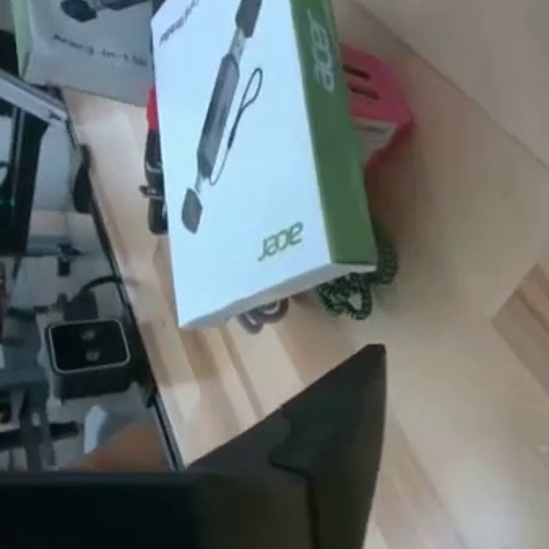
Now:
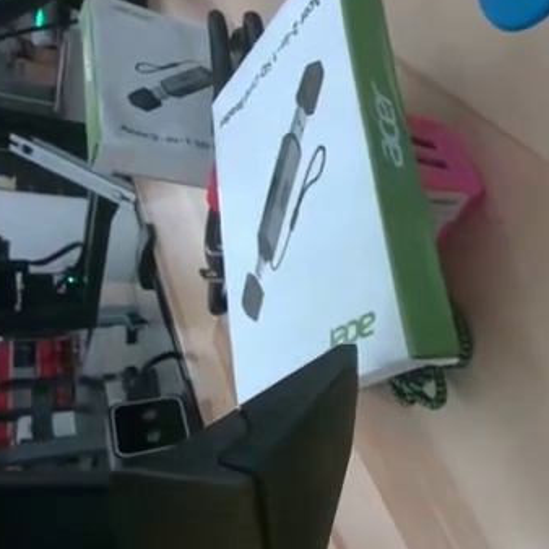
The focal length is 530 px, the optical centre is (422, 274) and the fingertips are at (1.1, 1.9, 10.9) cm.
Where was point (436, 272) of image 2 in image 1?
[359, 189]
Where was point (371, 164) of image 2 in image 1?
[303, 87]
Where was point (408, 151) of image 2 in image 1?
[340, 78]
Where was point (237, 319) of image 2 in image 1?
[177, 233]
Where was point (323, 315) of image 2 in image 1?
[257, 227]
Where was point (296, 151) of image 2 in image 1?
[234, 73]
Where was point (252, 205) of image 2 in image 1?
[191, 123]
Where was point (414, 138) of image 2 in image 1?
[349, 67]
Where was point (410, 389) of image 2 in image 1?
[337, 299]
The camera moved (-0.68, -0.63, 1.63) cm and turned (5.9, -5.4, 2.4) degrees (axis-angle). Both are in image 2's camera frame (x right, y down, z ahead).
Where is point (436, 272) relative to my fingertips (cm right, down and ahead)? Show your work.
Same point in image 1: (359, 189)
Lens distortion: small
With the camera's turn undone = (359, 189) rotated by (-5.9, 5.4, -2.4) degrees = (407, 246)
Disparity in x = 407 − 436 = -29 px
Pixels from centre = 407 − 422 = -15 px
Depth = (focal length × move right − pixels from centre × move ahead) ÷ disparity = (530 × (-0.68) − (-15) × 1.63) ÷ (-29) = (-360.4 − (-24.45)) ÷ (-29) = -335.95 ÷ (-29) = 11.6 cm
Right of the camera = (x − centre x) × depth ÷ focal length = (436 − 422) × 11.6 ÷ 530 = 0.3 cm
Down from the camera = (y − centre y) × depth ÷ focal length = (272 − 274) × 11.6 ÷ 530 = 0.0 cm
Offset = (right, down, depth) − fingertips = (0.3, 0.0, 11.6) − (1.1, 1.9, 10.9) = (-0.8, -1.9, 0.7) cm
Is that point where the fingertips would close? maybe
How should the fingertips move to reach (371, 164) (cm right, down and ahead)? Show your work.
Same point in image 1: (303, 87)
Lens distortion: small
With the camera's turn undone = (303, 87) rotated by (-5.9, 5.4, -2.4) degrees = (351, 153)
Disparity in x = 351 − 371 = -20 px
Pixels from centre = 351 − 422 = -71 px
Depth = (focal length × move right − pixels from centre × move ahead) ÷ disparity = (530 × (-0.68) − (-71) × 1.63) ÷ (-20) = (-360.4 − (-115.73)) ÷ (-20) = -244.67 ÷ (-20) = 12.2 cm
Right of the camera = (x − centre x) × depth ÷ focal length = (371 − 422) × 12.2 ÷ 530 = -1.2 cm
Down from the camera = (y − centre y) × depth ÷ focal length = (164 − 274) × 12.2 ÷ 530 = -2.5 cm
Offset = (right, down, depth) − fingertips = (-1.2, -2.5, 12.2) − (1.1, 1.9, 10.9) = (-2.3, -4.4, 1.3) cm
Is that point where the fingertips would close? no
